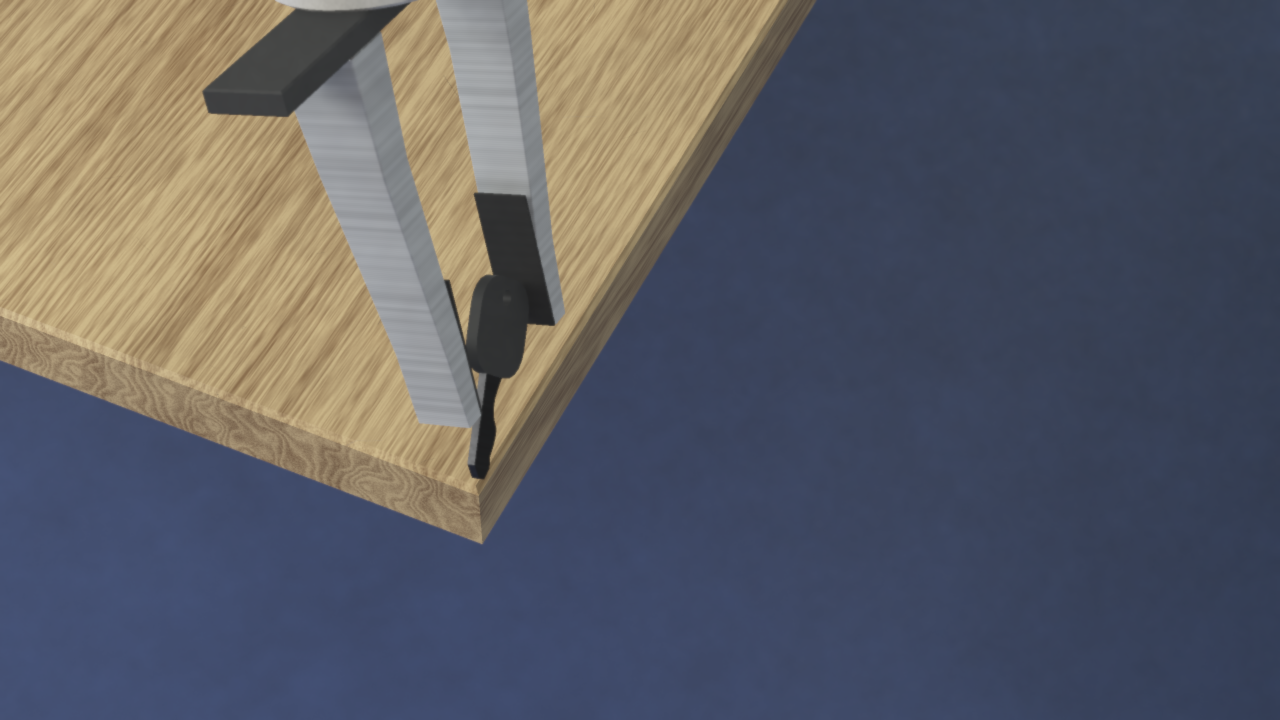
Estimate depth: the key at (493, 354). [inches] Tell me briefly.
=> Depth: 26.5 inches.
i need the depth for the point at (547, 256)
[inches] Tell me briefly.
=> Estimated at 26.8 inches.
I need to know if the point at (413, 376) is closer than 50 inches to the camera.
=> Yes.
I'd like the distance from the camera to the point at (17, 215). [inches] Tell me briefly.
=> 36.6 inches from the camera.
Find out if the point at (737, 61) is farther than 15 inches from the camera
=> Yes.
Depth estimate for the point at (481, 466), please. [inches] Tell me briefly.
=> It's about 26.5 inches away.
